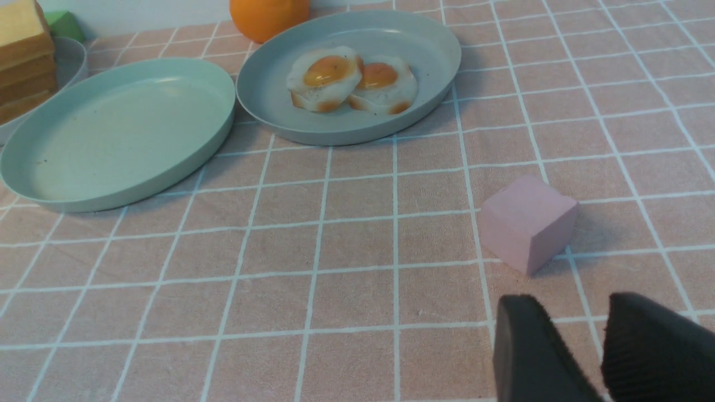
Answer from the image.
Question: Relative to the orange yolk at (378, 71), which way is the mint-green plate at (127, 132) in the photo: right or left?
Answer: left

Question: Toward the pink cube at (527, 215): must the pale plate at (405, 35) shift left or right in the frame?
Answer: right

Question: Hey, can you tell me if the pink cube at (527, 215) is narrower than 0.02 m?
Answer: no

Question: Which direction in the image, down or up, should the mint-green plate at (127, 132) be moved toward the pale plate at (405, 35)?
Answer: up

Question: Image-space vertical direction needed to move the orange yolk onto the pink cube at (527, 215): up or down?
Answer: down

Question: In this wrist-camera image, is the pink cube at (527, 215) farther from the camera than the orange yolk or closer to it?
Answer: closer

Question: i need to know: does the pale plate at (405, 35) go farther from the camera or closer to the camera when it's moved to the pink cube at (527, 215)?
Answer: closer

